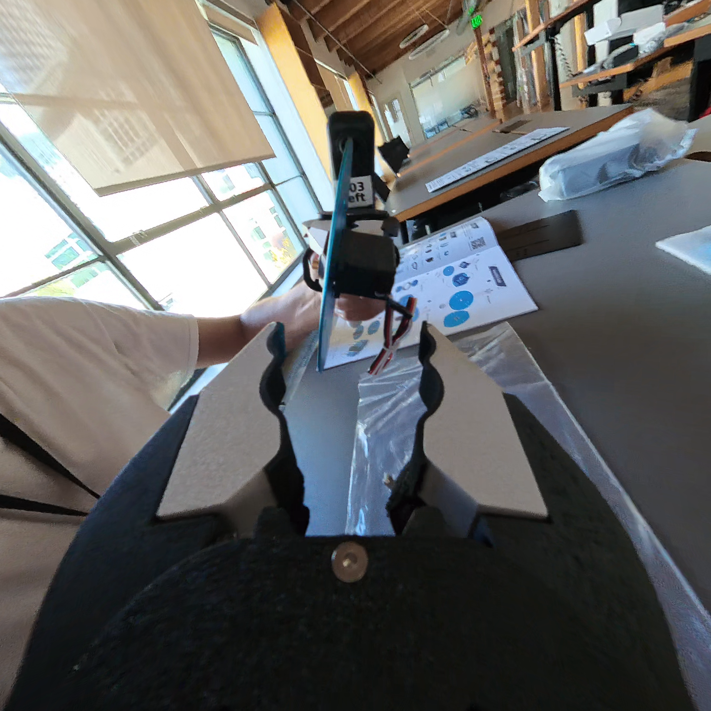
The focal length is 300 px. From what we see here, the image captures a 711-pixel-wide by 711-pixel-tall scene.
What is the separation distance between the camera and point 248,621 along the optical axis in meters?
0.043

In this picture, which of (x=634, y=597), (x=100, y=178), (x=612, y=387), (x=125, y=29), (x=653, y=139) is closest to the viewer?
(x=634, y=597)

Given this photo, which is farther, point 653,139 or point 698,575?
point 653,139

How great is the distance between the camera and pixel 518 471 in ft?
0.223

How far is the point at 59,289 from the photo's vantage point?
1.532 meters

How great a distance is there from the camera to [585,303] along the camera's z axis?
296 mm

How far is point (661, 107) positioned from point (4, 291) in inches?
218.83

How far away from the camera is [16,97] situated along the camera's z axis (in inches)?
53.08

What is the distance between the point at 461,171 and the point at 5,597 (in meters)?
1.437

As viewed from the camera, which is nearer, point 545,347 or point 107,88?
point 545,347

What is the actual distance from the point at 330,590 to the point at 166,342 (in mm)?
451

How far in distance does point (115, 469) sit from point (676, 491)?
1.508ft

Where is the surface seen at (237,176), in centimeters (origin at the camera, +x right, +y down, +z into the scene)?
(-119.7, -181.4, 302.8)

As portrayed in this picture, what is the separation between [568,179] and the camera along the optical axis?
48.8cm

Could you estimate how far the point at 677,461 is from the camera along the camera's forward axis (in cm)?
16.6

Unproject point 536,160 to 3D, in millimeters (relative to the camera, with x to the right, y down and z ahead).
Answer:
(545, -588, 899)

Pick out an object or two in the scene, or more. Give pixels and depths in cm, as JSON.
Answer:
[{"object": "servo", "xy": [365, 264], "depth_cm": 15.6}, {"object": "black bar", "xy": [539, 234], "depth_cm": 45.1}, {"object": "open booklet", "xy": [461, 277], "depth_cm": 45.6}]

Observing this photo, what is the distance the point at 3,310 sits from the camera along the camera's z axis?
0.301 meters
